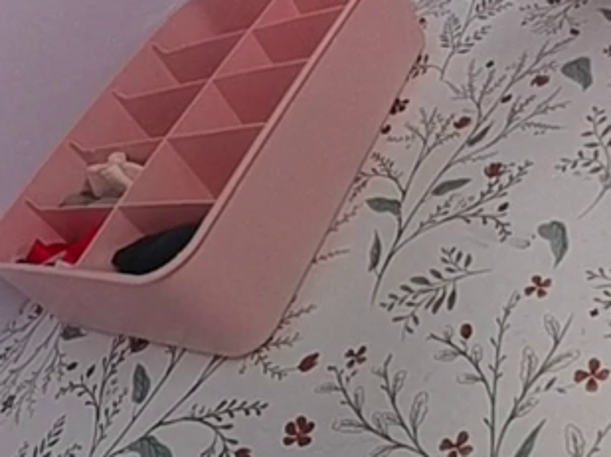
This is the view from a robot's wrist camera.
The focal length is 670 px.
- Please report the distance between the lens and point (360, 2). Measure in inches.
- That's 15.9in.
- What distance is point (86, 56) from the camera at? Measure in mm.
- Estimated at 534mm.
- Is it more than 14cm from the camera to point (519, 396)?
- yes
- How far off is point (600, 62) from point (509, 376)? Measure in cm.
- Roughly 21.4cm in a straight line.
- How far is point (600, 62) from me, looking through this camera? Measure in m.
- 0.374m or so.
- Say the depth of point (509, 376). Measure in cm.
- The camera is 27.0cm from point (509, 376).
